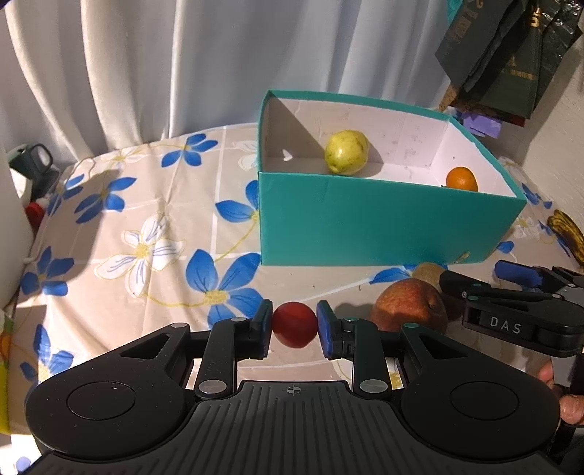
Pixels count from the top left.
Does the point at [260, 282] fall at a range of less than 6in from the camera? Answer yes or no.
no
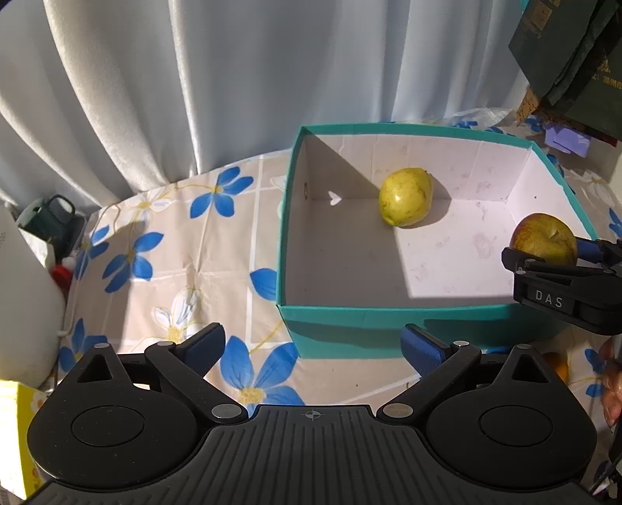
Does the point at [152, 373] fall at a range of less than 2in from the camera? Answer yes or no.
no
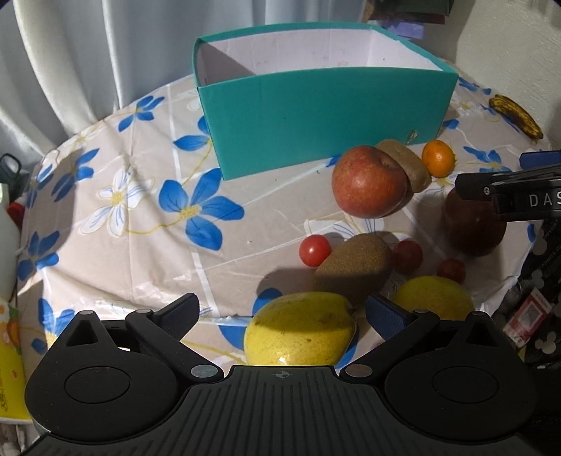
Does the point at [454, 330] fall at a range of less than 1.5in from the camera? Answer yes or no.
no
